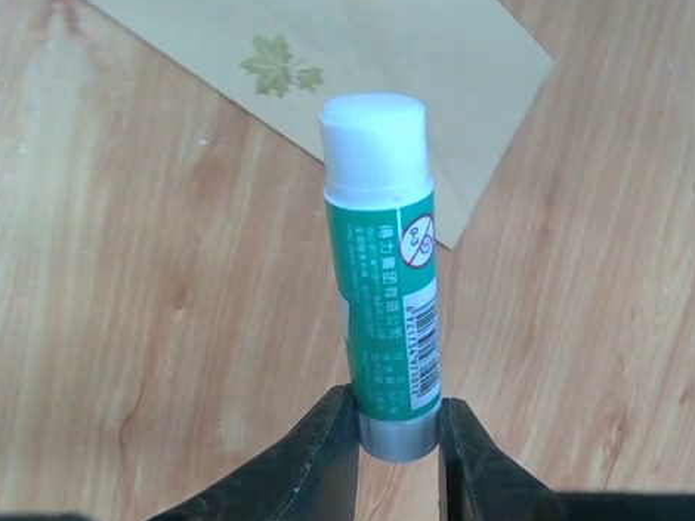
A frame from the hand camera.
In this image, is the small white cap @ [371, 122] narrower than 3 centimeters? (yes/no)
Answer: Yes.
The green-and-white glue stick: how wide? In centimetres, please.
Answer: 1.8 centimeters.
Give an estimate of the distance between the green-and-white glue stick @ [380, 187] and the small white cap @ [371, 122]. In centimetres, please.
Answer: 1.0 centimeters.
Say the depth of the green-and-white glue stick. In centimetres, please.
Answer: 10.3 centimeters.
Give the depth of the small white cap @ [371, 122] relative to the camera. In centimetres, please.
Answer: 9.8 centimeters.
